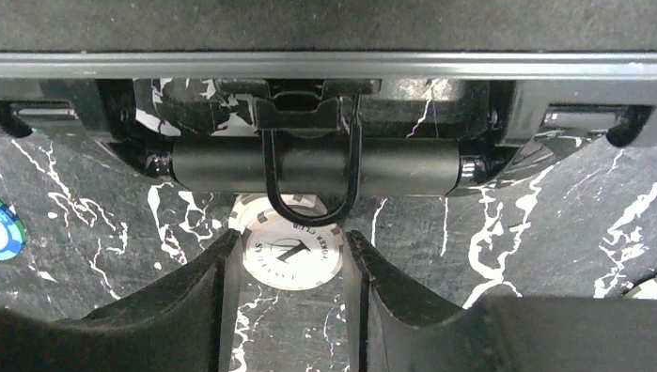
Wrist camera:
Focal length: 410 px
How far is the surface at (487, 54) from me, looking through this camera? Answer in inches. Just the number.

2.9

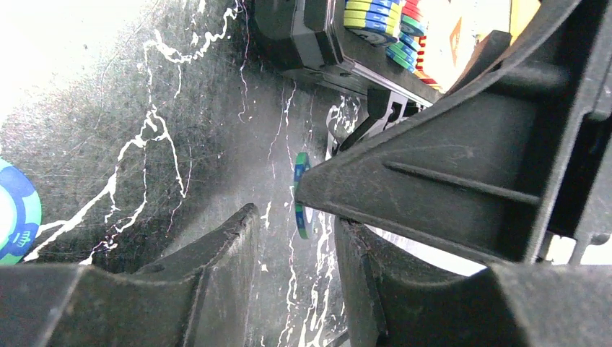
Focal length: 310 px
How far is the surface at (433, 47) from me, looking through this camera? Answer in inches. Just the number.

9.0

